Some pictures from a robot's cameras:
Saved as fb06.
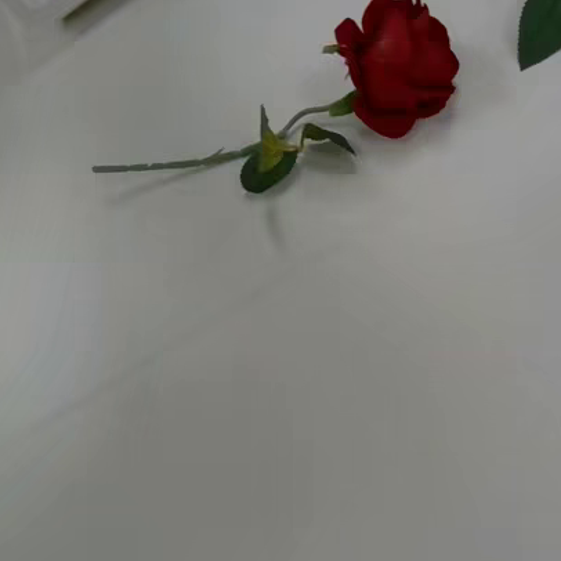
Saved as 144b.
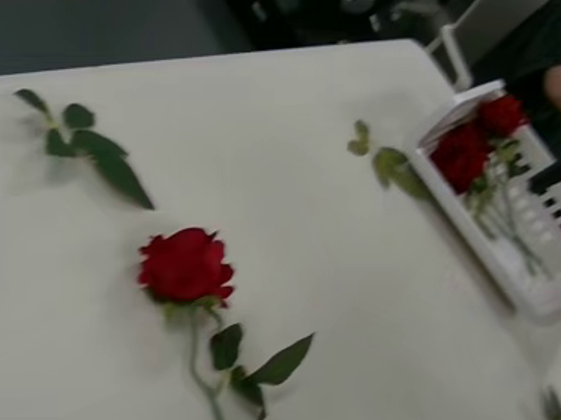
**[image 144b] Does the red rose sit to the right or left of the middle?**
left

